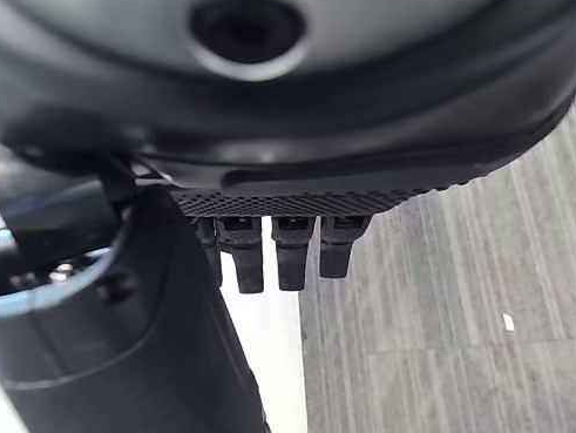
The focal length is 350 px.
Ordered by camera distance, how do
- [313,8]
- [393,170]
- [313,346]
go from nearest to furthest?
1. [313,8]
2. [393,170]
3. [313,346]

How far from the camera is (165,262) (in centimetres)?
5.7

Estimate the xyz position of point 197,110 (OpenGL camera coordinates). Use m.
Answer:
(-0.013, 0.015, -0.050)

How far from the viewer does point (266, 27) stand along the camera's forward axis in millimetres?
45

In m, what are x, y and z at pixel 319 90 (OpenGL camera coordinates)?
(0.004, 0.017, -0.050)

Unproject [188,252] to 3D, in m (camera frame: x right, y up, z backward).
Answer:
(-0.018, -0.007, -0.062)

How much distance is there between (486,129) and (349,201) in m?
0.035

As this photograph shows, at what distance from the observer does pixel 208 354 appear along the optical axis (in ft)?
0.215

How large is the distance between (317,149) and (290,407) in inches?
27.22

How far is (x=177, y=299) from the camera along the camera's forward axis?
59mm

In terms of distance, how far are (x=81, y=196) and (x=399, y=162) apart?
0.052 m

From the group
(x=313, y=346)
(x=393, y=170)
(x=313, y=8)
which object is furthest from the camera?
(x=313, y=346)

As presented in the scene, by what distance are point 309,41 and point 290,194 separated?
3.2cm

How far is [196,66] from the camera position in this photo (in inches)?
1.80

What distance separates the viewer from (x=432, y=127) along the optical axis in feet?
0.183

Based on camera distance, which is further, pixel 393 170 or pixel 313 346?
pixel 313 346

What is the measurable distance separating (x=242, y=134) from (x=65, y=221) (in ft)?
0.097

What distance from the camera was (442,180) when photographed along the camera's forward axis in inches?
2.68

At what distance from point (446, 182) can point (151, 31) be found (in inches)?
2.19

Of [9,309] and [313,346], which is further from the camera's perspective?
[313,346]

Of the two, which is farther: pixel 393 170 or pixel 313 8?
pixel 393 170

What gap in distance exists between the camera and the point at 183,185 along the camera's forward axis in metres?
0.062

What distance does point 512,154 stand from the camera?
6.5 centimetres
